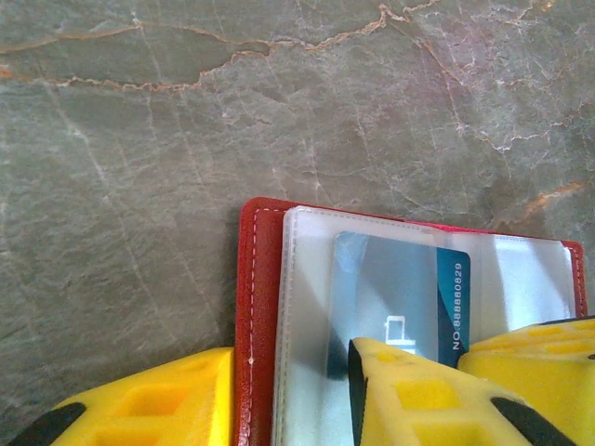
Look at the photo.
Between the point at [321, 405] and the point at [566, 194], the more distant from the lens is the point at [566, 194].
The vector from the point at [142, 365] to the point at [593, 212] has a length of 8.6 inches.
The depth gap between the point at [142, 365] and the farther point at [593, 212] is 4.0 inches.
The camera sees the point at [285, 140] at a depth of 4.3 inches.
